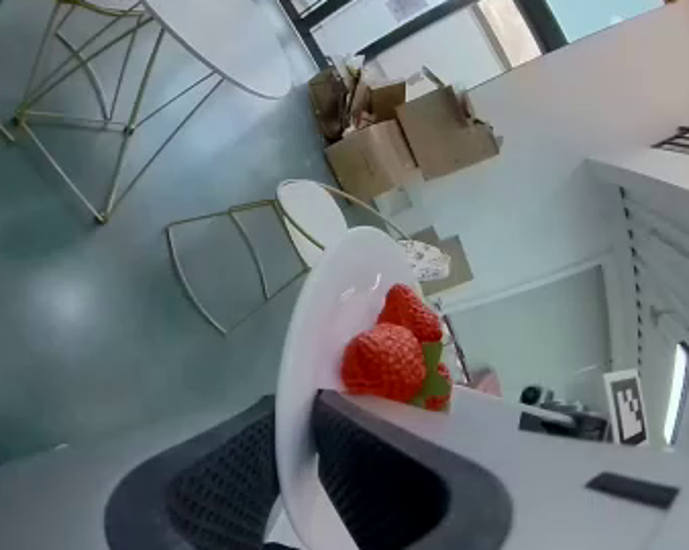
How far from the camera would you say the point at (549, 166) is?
3.041 meters from the camera.
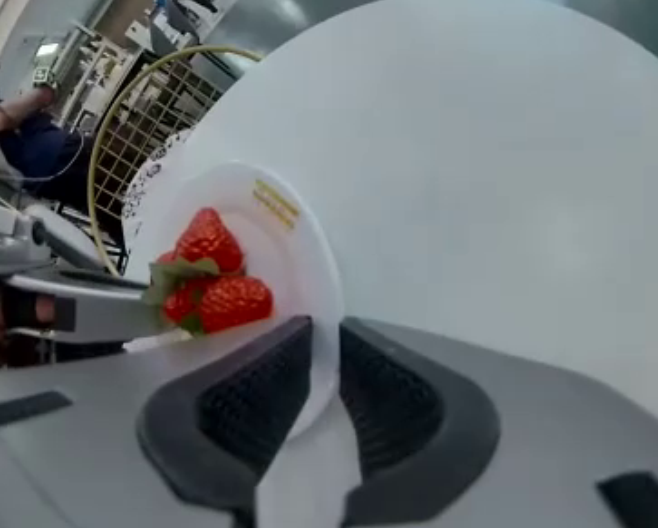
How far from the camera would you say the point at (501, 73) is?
0.103 meters from the camera.
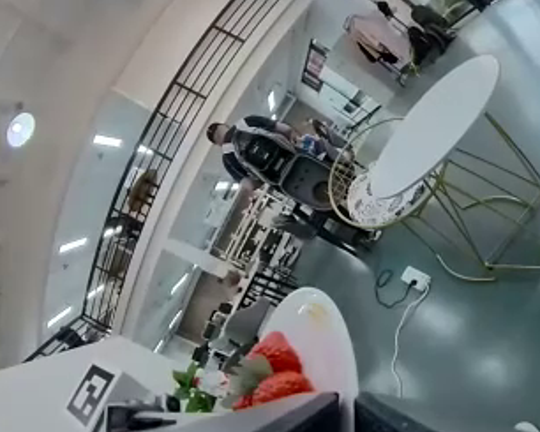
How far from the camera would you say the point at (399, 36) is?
3.557 meters from the camera.
